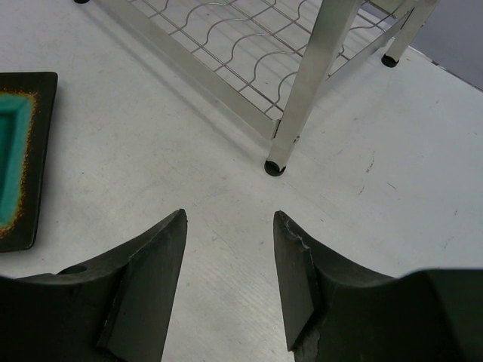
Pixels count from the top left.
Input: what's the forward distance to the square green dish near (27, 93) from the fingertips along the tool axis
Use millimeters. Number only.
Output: 201
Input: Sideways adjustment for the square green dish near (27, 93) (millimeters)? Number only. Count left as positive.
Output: +234
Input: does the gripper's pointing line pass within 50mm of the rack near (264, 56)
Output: no
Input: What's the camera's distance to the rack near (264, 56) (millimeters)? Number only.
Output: 404
